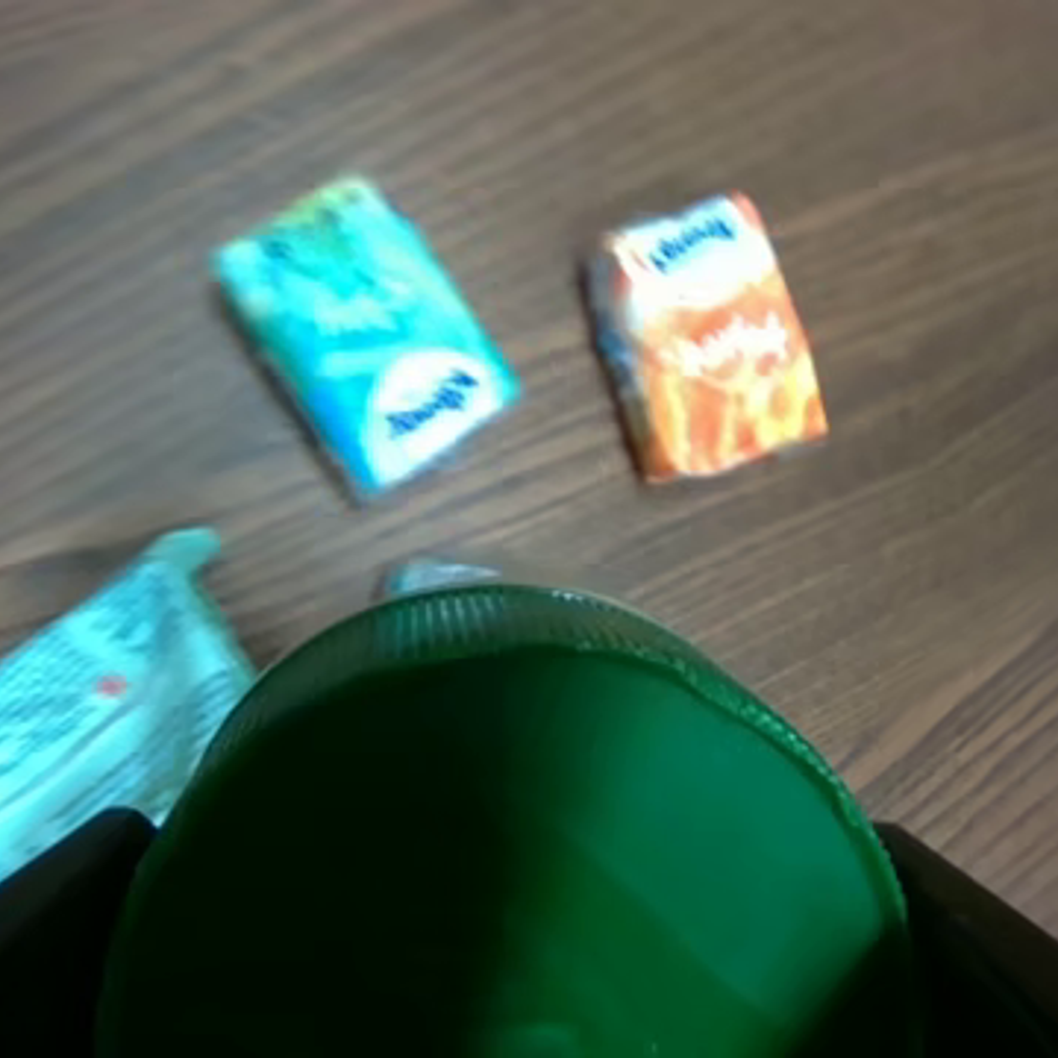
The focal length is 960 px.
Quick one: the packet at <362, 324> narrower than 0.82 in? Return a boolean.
False
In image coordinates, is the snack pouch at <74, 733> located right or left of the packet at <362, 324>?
Left
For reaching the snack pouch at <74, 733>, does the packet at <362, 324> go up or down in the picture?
Down
